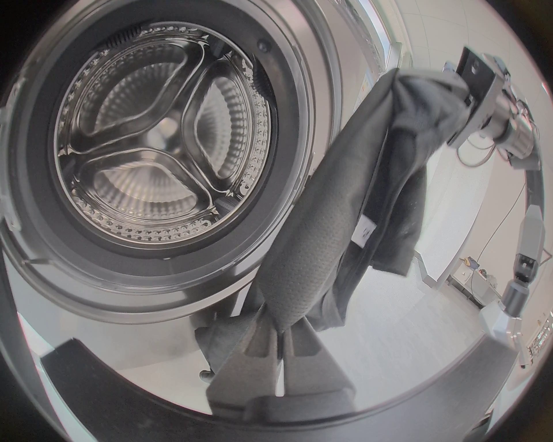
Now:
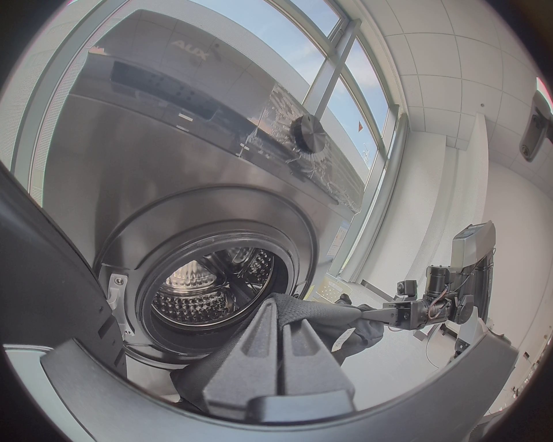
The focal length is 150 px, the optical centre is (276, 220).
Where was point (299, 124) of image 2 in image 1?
out of view
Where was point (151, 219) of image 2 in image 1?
out of view
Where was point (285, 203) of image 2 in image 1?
out of view
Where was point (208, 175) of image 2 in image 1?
out of view
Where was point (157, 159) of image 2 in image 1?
out of view
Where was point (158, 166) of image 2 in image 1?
out of view
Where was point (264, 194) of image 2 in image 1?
out of view
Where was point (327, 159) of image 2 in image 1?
out of view
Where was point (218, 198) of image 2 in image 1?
out of view
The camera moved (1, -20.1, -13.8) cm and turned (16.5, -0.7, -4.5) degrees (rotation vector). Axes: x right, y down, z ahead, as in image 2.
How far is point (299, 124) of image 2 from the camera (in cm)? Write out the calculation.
Same point in image 1: out of view, so can't triangulate
Depth: about 18.6 cm
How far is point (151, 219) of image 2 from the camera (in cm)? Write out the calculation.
Same point in image 1: out of view, so can't triangulate
Depth: about 13.4 cm
